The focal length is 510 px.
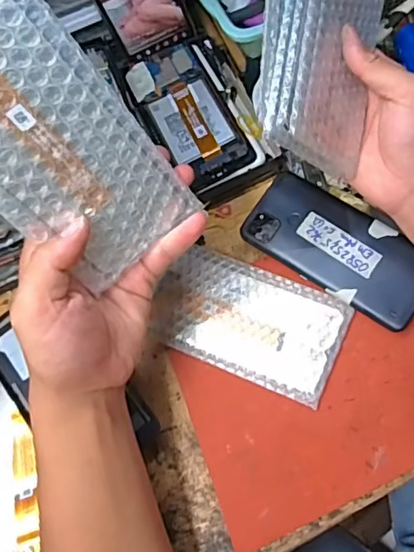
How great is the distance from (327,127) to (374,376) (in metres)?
0.196

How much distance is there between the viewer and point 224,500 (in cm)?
38.8

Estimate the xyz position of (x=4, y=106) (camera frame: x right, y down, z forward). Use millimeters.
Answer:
(-101, -90, 291)

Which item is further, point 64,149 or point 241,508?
point 241,508

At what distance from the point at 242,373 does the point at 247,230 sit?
0.120 meters

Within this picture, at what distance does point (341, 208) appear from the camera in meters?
0.420

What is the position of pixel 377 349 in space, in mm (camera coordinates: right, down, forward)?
(138, 58, 391)

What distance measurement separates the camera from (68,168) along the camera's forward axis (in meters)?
0.317

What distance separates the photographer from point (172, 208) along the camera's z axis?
0.351 metres

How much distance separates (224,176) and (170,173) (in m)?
0.117

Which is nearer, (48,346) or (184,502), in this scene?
(48,346)

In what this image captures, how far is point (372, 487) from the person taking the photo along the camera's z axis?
363 millimetres

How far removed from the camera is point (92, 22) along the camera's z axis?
1.646 ft

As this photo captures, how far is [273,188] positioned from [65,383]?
0.228 m

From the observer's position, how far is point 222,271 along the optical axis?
0.443 m

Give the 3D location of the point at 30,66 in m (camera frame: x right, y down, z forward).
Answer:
(-0.088, -0.111, 0.287)

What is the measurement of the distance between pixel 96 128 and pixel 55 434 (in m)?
0.184

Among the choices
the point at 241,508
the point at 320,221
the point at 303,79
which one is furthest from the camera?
the point at 320,221

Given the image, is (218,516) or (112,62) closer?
(218,516)

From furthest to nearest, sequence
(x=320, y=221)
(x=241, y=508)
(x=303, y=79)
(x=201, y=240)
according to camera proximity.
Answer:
(x=201, y=240) → (x=320, y=221) → (x=241, y=508) → (x=303, y=79)

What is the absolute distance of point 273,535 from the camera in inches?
14.69

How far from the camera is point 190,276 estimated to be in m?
0.446

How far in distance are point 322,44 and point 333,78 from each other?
2.4cm
